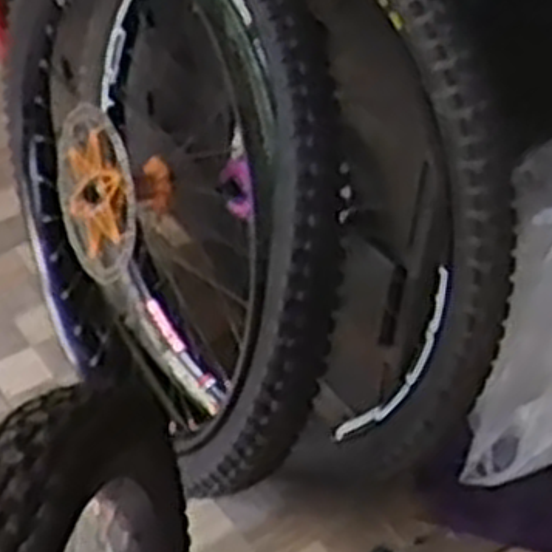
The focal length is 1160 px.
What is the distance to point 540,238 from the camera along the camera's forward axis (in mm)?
1075

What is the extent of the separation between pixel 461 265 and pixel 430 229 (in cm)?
10.8

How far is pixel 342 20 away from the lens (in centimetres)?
118.0

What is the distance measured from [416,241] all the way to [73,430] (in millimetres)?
619

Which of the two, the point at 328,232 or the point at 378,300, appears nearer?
the point at 328,232

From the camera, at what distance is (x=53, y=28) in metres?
1.467

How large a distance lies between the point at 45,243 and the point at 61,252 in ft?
0.091

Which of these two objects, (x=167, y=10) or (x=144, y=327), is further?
(x=144, y=327)

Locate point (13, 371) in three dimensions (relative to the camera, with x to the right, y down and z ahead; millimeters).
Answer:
(-356, 129, 1599)

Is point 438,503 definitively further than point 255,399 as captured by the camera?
Yes

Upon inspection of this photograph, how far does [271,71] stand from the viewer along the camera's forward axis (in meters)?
1.073

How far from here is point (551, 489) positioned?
1.283 m

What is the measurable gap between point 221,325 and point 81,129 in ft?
0.934

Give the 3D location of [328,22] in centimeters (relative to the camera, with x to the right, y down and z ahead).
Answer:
(5.5, -26.7, 120.7)

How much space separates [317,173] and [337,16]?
211 mm

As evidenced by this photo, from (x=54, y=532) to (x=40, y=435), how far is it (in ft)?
0.210

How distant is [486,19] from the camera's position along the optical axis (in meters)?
1.388

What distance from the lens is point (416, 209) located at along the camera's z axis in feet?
3.895

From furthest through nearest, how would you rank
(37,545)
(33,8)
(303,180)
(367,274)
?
(33,8)
(367,274)
(303,180)
(37,545)

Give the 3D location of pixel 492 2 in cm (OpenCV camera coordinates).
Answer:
(25.5, -32.2, 134.4)

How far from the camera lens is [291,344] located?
1.078 meters

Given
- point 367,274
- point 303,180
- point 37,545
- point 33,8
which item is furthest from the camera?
point 33,8

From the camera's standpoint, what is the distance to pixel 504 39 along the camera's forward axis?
4.551ft
